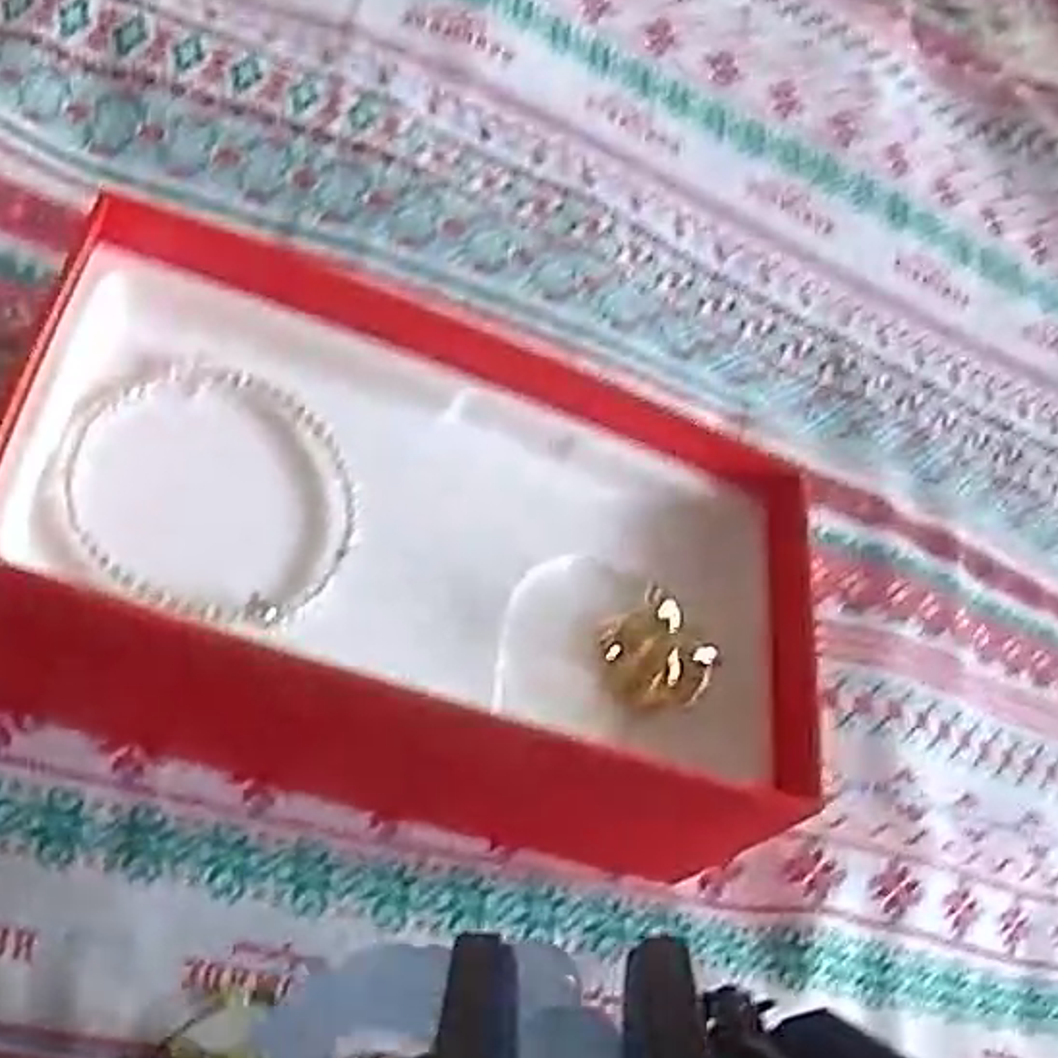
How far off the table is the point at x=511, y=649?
roughly 2.3 centimetres
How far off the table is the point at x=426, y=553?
roughly 2.3 centimetres
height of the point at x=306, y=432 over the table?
roughly 2.3 centimetres
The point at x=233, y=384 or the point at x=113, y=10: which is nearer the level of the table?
the point at x=113, y=10
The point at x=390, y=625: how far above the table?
roughly 2.3 centimetres
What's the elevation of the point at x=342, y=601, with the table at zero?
roughly 2.3 centimetres
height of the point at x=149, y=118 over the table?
roughly 0.0 centimetres
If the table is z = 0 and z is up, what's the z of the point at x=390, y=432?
roughly 2.3 centimetres
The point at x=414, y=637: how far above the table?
roughly 2.3 centimetres
